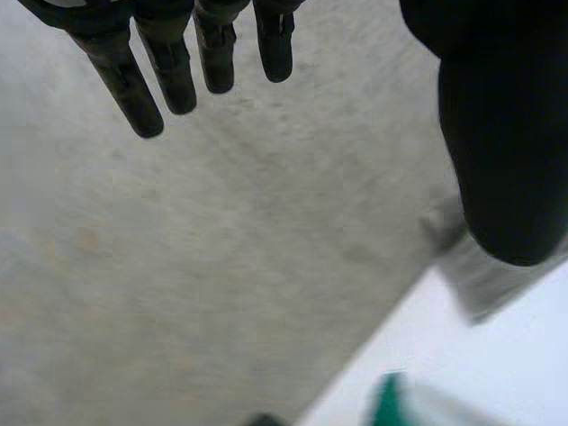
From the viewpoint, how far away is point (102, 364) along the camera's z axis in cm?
49.7

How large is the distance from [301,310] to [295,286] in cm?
3.7

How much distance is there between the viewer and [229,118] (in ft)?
1.946

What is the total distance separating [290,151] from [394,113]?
21.0 cm

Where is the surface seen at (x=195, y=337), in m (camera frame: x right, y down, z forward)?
(-0.130, 0.184, 0.520)

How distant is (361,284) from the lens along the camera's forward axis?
0.570 meters

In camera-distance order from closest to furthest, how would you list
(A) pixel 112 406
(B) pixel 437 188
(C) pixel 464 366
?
(C) pixel 464 366 → (A) pixel 112 406 → (B) pixel 437 188

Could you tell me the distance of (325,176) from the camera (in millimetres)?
597

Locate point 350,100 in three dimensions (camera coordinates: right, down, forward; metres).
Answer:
(0.119, -0.201, 0.631)

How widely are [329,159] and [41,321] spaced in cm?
49.7

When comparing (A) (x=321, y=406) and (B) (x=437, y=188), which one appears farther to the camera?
(B) (x=437, y=188)

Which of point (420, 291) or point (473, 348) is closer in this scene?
point (473, 348)

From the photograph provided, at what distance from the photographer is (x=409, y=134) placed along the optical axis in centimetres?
63.5

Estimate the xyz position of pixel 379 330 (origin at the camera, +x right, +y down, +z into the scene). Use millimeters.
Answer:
(151, 186, 556)

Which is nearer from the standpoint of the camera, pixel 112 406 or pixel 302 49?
pixel 112 406

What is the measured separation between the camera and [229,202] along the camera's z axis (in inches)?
22.29

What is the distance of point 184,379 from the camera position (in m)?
0.507

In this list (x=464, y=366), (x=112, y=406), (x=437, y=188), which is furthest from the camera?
(x=437, y=188)

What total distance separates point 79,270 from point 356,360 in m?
0.433

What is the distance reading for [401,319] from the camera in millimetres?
520

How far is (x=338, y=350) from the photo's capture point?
1.786 ft

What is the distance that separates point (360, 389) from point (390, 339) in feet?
0.280

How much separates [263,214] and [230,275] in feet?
0.353
